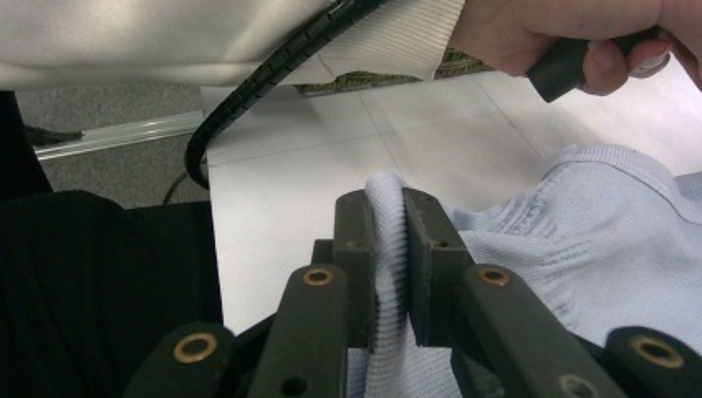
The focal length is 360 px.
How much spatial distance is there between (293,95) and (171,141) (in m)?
1.01

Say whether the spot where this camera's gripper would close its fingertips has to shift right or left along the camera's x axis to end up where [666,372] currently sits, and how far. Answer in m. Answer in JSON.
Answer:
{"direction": "right", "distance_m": 0.035}

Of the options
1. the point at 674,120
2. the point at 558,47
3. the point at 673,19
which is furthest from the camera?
the point at 674,120

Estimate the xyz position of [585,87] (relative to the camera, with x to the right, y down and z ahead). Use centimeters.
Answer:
(10.9, -5.2, 16.6)

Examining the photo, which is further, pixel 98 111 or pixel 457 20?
pixel 98 111

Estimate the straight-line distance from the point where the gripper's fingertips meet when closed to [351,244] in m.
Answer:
0.04

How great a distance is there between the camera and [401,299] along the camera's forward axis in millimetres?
86

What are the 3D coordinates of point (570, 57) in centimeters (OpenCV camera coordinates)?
(9.9, -6.3, 16.0)

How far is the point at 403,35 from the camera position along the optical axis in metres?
0.16

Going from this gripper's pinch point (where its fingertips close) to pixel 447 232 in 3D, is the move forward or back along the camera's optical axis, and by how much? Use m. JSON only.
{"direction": "back", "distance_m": 0.031}

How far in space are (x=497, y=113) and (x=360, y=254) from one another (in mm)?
216

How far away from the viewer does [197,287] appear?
0.820 ft

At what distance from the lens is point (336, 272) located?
0.07 meters

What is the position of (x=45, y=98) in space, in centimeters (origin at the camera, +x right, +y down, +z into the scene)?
(-103.7, -33.9, 121.5)

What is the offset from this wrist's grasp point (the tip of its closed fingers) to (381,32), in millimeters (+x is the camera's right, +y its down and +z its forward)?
(5, -80, 47)

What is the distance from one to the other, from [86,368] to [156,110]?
1.18m

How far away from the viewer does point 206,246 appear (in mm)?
271

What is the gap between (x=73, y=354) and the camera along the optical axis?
0.688 ft

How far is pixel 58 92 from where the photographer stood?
1.24 meters

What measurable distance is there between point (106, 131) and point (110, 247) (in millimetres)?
1085

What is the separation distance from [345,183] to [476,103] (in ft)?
0.40

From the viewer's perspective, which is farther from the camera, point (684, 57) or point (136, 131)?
point (136, 131)

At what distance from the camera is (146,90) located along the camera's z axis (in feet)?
4.15

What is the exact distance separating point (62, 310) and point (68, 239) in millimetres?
50

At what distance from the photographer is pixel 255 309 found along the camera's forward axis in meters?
0.16

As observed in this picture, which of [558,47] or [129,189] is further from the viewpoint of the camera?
[129,189]

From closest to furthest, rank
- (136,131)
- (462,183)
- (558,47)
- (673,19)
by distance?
(673,19)
(558,47)
(462,183)
(136,131)
